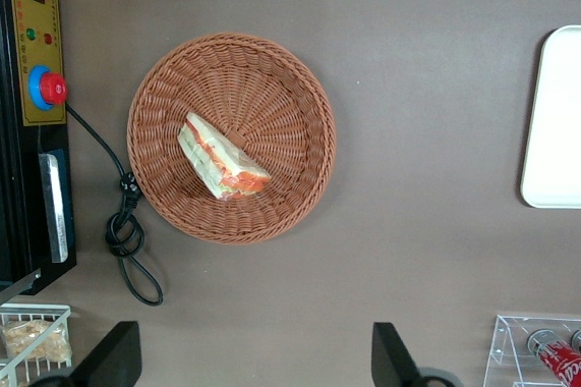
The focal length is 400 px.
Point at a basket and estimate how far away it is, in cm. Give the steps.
Position in the image: (266, 79)
Edge pixels: (231, 34), (231, 243)
Size in pixels = 243 - 34 = 209 px
Real size ≈ 29.1 cm
Depth = focal length * real size / size in pixels = 400 * 29.1 / 209 = 55.7 cm
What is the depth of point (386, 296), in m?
0.66
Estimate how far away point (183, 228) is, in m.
0.58
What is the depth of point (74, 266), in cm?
64.5
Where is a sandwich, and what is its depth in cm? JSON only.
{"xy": [220, 159], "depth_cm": 50.7}
